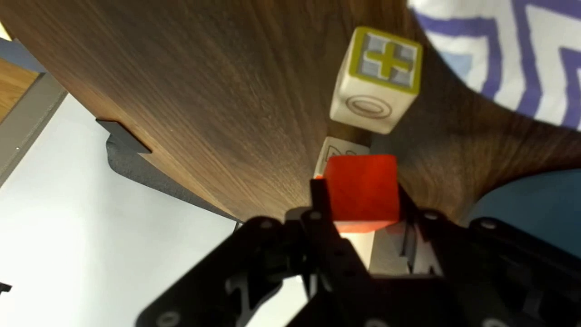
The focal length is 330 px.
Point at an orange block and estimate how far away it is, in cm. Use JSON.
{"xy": [360, 176], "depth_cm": 15.2}
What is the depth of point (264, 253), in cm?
11.0
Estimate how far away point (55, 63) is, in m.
0.236
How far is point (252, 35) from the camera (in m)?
0.166
